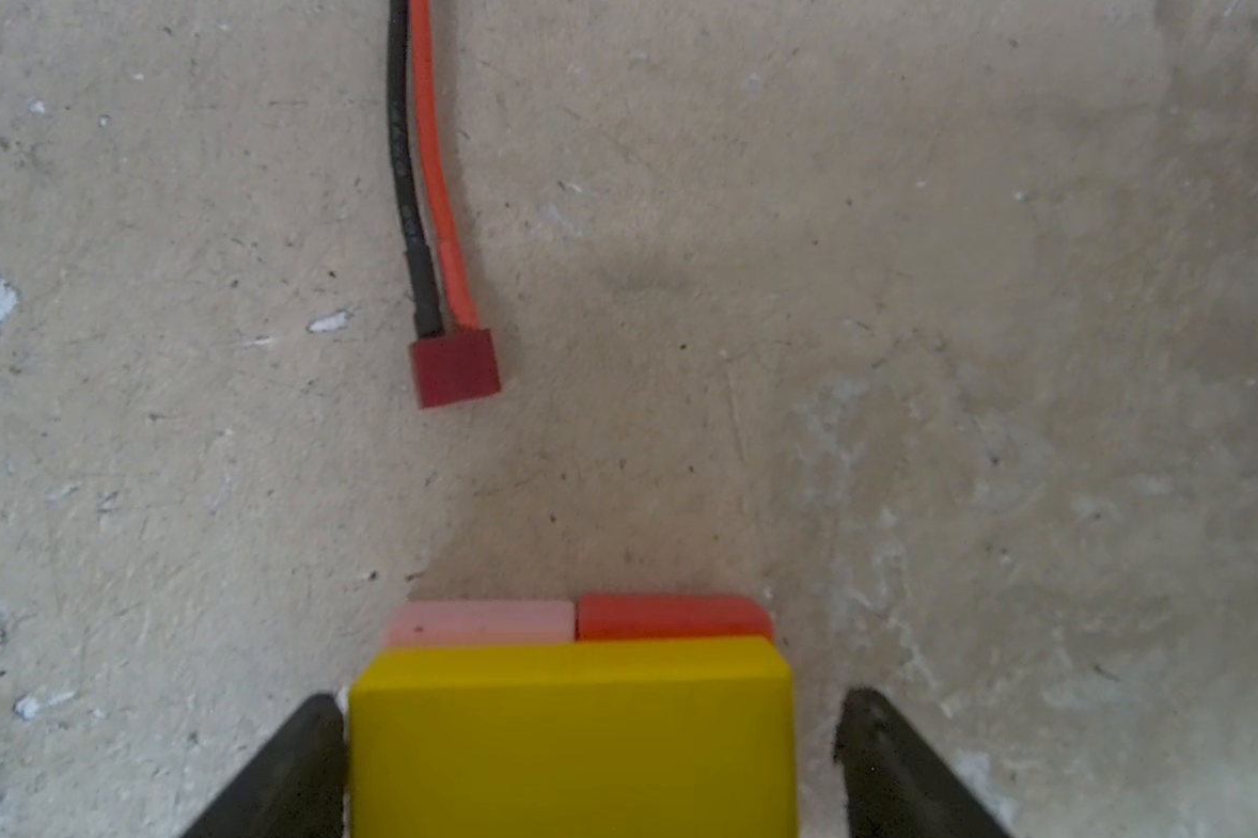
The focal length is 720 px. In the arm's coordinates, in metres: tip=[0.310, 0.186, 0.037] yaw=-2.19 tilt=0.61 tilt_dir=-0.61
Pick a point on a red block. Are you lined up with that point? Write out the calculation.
Red block: at (616, 617)
Spot straight below the gripper: (581, 739)
Offset right in the image ~ 0.006 m
Offset up in the image ~ 0.010 m
Image right, in the arm's axes = (cos(yaw), sin(yaw)) = (cos(-2.19), sin(-2.19)) = (-0.580, -0.814)
Image up, in the arm's axes = (-sin(yaw), cos(yaw)) = (0.814, -0.580)
Move = offset right * image right + offset up * image up = 0.006 * (-0.580, -0.814) + 0.010 * (0.814, -0.580) = (0.005, -0.011) m
Goal = tip + move = (0.310, 0.186) + (0.005, -0.011) = (0.315, 0.175) m
Distance to move = sqrt(0.005**2 + (-0.011)**2) = 0.012 m
Lined up (within 0.02 m)? 0.012 < 0.02, so yes
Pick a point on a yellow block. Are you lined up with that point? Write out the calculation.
Yellow block: at (574, 781)
Spot straight below the gripper: (581, 739)
Offset right in the image ~ -0.001 m
Offset up in the image ~ -0.004 m
Image right, in the arm's axes = (cos(yaw), sin(yaw)) = (cos(-2.19), sin(-2.19)) = (-0.580, -0.814)
Image up, in the arm's axes = (-sin(yaw), cos(yaw)) = (0.814, -0.580)
Move = offset right * image right + offset up * image up = -0.001 * (-0.580, -0.814) + (-0.004) * (0.814, -0.580) = (-0.003, 0.003) m
Goal = tip + move = (0.310, 0.186) + (-0.003, 0.003) = (0.307, 0.189) m
Distance to move = sqrt((-0.003)**2 + 0.003**2) = 0.004 m
Lined up (within 0.02 m)? 0.004 < 0.02, so yes
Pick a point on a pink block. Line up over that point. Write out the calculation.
Pink block: at (424, 621)
Spot straight below the gripper: (581, 739)
Offset right in the image ~ -0.025 m
Offset up in the image ~ 0.009 m
Image right, in the arm's axes = (cos(yaw), sin(yaw)) = (cos(-2.19), sin(-2.19)) = (-0.580, -0.814)
Image up, in the arm's axes = (-sin(yaw), cos(yaw)) = (0.814, -0.580)
Move = offset right * image right + offset up * image up = -0.025 * (-0.580, -0.814) + 0.009 * (0.814, -0.580) = (0.022, 0.015) m
Goal = tip + move = (0.310, 0.186) + (0.022, 0.015) = (0.332, 0.201) m
Distance to move = sqrt(0.022**2 + 0.015**2) = 0.027 m
Already lined up (within 0.02 m)? 0.027 >= 0.02, so no
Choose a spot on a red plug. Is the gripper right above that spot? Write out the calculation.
Red plug: at (453, 360)
Spot straight below the gripper: (581, 739)
Offset right in the image ~ -0.021 m
Offset up in the image ~ 0.048 m
Image right, in the arm's axes = (cos(yaw), sin(yaw)) = (cos(-2.19), sin(-2.19)) = (-0.580, -0.814)
Image up, in the arm's axes = (-sin(yaw), cos(yaw)) = (0.814, -0.580)
Move = offset right * image right + offset up * image up = -0.021 * (-0.580, -0.814) + 0.048 * (0.814, -0.580) = (0.051, -0.011) m
Goal = tip + move = (0.310, 0.186) + (0.051, -0.011) = (0.361, 0.175) m
Distance to move = sqrt(0.051**2 + (-0.011)**2) = 0.052 m
Lined up (within 0.02 m)? 0.052 >= 0.02, so no
